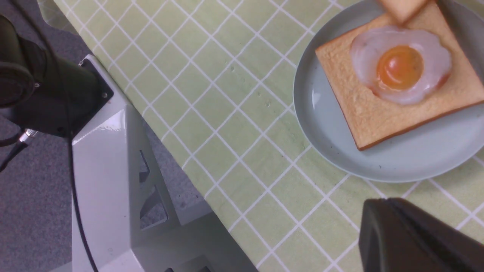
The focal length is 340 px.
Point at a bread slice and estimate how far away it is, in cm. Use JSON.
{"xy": [380, 119], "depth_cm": 32.3}
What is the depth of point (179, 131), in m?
0.429
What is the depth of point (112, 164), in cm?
45.6
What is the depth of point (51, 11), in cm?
63.7
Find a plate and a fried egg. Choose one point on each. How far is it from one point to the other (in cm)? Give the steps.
Plate: at (416, 156), depth ≈ 32.1 cm
Fried egg: at (401, 57), depth ≈ 31.0 cm
Offset across the image ≈ 9.1 cm
Depth offset = 32.1 − 31.0 = 1.1 cm
Total distance = √(offset across the image² + depth offset²) = √(9.1² + 1.1²) = 9.2 cm
